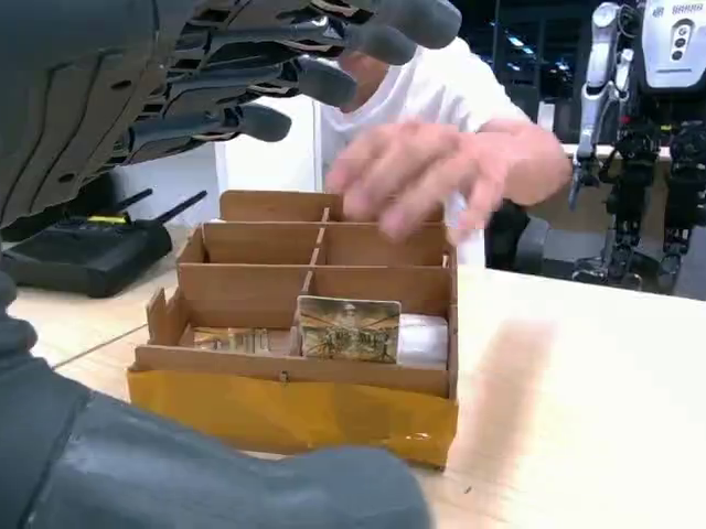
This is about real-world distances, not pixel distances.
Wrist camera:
distance from pixel (209, 327) to pixel (239, 215) ... 99 millimeters.
front-most of pixel (207, 236), the gold-patterned card at (350, 328) ... The gold-patterned card at (350, 328).
pixel (239, 215) distance from lens ... 405 millimeters.
